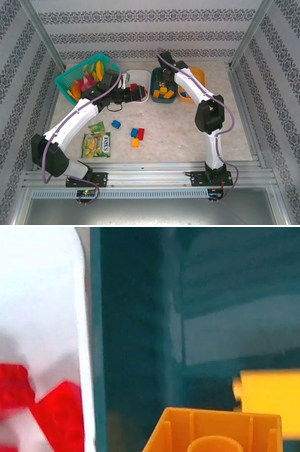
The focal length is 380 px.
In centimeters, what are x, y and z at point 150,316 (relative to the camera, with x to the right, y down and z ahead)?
(0.1, -1.4, 23.3)

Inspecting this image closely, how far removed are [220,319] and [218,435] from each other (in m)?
0.14

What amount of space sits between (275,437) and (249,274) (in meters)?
0.16

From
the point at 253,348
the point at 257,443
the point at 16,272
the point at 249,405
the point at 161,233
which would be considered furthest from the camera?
the point at 16,272

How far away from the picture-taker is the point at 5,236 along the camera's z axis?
0.25 m

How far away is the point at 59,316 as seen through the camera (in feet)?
0.88

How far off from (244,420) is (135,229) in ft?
0.51

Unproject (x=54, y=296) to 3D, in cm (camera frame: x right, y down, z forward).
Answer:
(-6.3, -2.8, 27.0)

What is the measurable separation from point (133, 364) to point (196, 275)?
2.74 inches

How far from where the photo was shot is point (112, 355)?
7.57 inches

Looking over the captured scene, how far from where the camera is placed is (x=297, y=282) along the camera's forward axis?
0.21m

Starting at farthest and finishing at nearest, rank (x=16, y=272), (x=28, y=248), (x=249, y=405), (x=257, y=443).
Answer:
(x=16, y=272) > (x=28, y=248) > (x=249, y=405) > (x=257, y=443)

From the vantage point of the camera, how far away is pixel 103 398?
0.18m

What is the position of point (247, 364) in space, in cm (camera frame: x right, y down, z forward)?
(5.8, 1.4, 21.8)

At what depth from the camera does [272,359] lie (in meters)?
0.21

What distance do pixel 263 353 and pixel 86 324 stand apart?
0.329ft

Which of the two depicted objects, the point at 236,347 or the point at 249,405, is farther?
the point at 236,347

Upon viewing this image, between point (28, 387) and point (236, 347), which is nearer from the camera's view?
point (236, 347)

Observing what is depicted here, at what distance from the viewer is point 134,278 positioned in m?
0.22

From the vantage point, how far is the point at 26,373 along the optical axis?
268 millimetres

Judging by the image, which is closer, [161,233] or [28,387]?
[161,233]

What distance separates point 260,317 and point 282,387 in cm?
5.4

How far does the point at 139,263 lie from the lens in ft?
0.74
